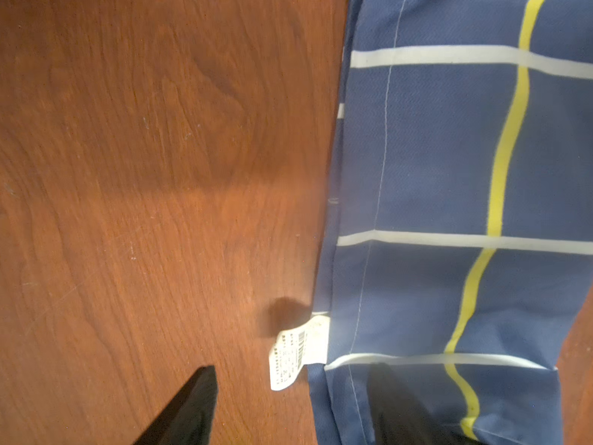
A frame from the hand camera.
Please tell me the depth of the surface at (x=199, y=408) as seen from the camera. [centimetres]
7.2 centimetres
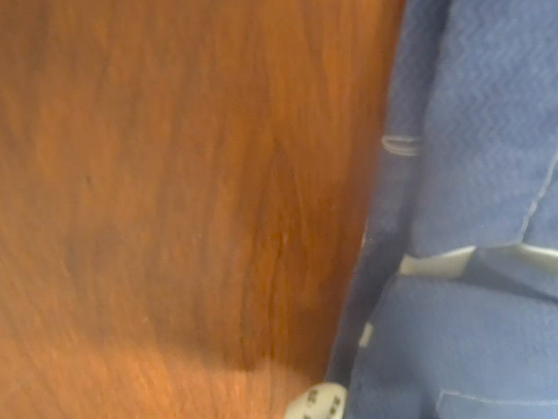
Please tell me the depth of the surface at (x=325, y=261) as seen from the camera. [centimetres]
9.5 centimetres
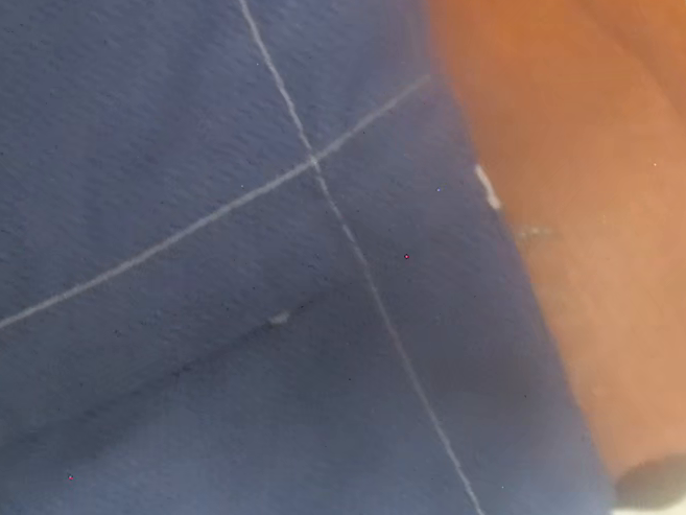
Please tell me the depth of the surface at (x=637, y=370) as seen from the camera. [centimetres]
12.8 centimetres
